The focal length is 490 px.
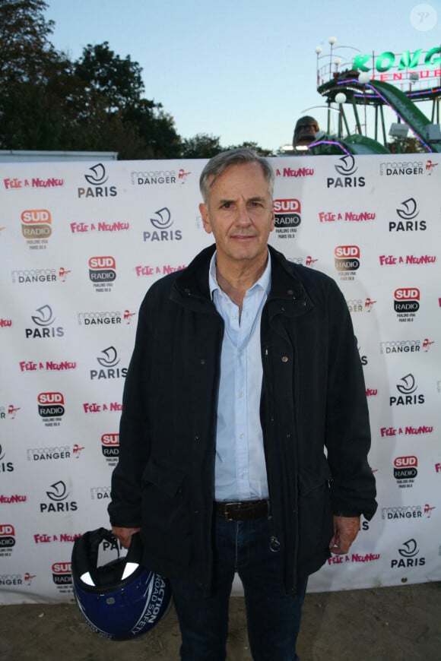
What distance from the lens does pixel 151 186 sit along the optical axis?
119 inches

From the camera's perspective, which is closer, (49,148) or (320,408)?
(320,408)

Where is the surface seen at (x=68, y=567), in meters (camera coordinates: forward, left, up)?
(3.32, 1.03, -1.61)

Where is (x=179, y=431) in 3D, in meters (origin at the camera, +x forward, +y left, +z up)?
(1.76, 0.15, -0.36)

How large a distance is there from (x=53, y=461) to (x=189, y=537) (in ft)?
5.79

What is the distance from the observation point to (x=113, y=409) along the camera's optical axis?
10.5 feet

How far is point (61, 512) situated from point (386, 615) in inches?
86.2

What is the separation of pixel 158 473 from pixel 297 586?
649 mm

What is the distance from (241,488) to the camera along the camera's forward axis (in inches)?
68.9

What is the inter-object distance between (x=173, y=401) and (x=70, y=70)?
32438 mm

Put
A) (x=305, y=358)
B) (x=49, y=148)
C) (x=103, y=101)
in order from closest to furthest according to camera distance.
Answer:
1. (x=305, y=358)
2. (x=49, y=148)
3. (x=103, y=101)

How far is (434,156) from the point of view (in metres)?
3.07

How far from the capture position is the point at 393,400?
10.7 ft

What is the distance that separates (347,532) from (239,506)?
1.58 ft

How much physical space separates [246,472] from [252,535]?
0.25m

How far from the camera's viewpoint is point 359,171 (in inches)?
120

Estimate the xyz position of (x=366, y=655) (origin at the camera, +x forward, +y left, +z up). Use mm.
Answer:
(2760, -819, -1828)

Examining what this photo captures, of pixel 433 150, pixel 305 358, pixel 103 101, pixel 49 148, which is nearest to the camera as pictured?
pixel 305 358

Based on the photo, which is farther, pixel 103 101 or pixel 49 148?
pixel 103 101

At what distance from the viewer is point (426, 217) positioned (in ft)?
10.2

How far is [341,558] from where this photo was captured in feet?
11.1

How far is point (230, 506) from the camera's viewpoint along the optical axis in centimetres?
175

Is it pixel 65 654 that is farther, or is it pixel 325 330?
pixel 65 654
